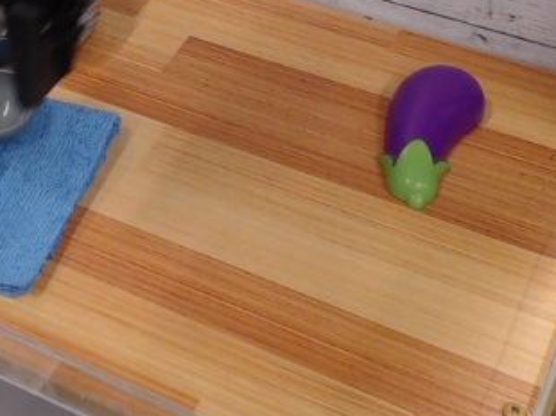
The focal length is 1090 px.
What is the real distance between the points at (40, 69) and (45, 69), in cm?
0.2
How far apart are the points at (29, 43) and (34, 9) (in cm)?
1.5
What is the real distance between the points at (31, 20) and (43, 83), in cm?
3.1
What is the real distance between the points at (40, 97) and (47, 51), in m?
0.025
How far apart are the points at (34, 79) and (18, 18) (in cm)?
2.7
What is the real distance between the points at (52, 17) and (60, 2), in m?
0.006
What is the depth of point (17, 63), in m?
0.379
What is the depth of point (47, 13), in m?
0.361
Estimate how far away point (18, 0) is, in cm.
35.9
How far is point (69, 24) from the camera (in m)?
0.365
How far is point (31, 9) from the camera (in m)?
0.357
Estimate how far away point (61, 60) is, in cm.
40.2
